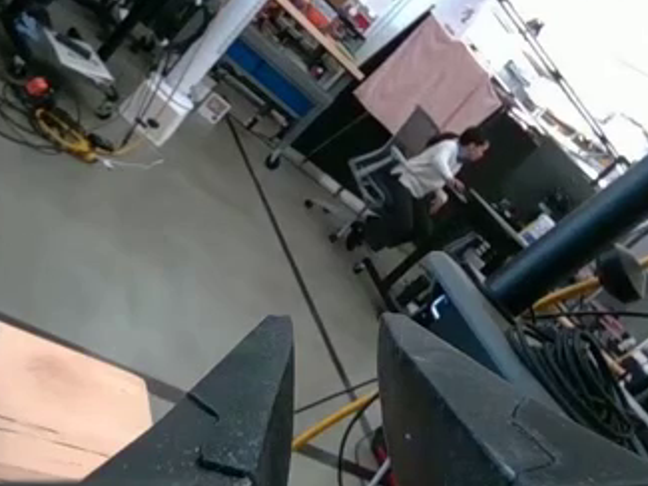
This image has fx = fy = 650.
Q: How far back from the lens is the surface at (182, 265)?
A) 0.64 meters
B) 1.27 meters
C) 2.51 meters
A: C
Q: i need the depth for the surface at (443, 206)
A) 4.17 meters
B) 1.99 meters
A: A
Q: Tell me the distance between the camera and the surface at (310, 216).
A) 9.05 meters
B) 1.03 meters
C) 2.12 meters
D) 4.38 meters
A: D
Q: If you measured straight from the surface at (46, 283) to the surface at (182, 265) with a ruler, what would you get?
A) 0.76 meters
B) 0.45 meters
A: A
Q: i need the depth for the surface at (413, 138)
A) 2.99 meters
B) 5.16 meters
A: B
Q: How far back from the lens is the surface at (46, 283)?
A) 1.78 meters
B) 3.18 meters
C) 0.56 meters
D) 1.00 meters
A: A
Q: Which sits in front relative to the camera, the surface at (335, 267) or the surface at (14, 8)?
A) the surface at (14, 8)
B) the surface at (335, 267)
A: A
